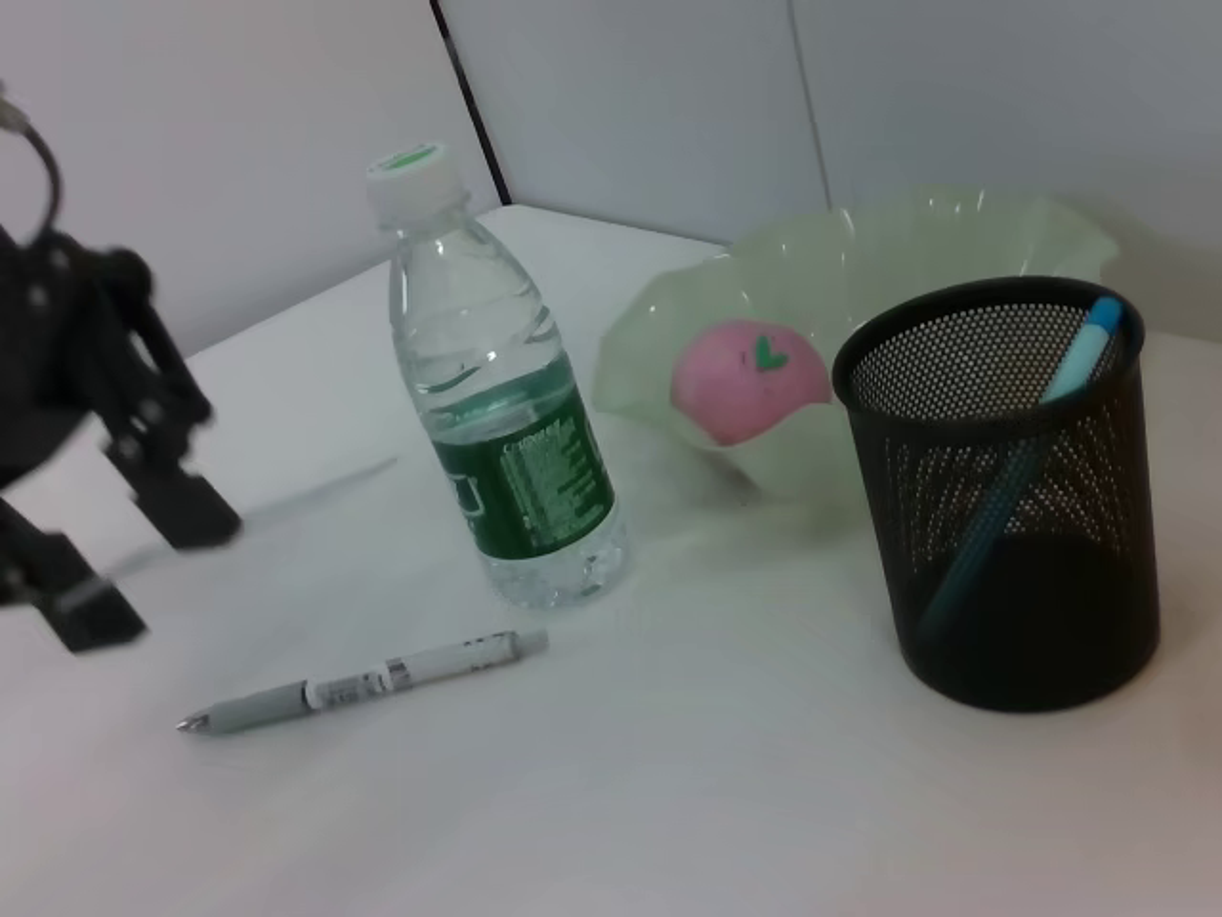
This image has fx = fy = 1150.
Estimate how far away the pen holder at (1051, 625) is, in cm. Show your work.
Real size ~ 13.0 cm
Edges: (984, 281), (1007, 710)
Size in the image = sqrt((1007 - 984)**2 + (710 - 281)**2) = 430 px
Distance from the camera = focal length * real size / size in the image = 1150 * 13.0 / 430 = 34.8 cm
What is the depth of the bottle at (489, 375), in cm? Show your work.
Real size ~ 18.1 cm
Edges: (400, 152), (579, 601)
Size in the image = sqrt((579 - 400)**2 + (601 - 152)**2) = 483 px
Distance from the camera = focal length * real size / size in the image = 1150 * 18.1 / 483 = 43.1 cm
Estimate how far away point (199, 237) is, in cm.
86.6
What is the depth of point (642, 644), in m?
0.426
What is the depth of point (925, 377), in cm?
36.8
